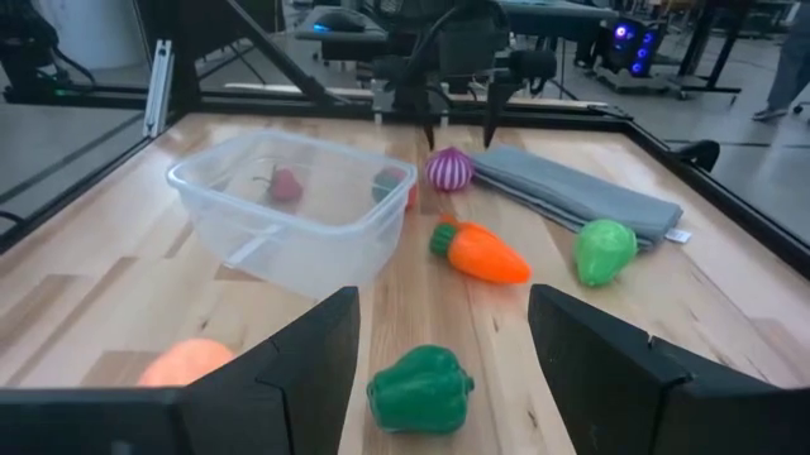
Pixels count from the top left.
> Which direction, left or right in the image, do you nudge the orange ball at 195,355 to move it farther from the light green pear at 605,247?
left
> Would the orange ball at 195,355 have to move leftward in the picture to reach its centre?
no
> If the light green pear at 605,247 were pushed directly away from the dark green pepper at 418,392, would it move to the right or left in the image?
right
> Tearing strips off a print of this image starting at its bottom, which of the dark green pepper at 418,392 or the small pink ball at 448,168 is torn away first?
the dark green pepper
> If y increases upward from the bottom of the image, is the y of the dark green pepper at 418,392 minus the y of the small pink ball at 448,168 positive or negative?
negative
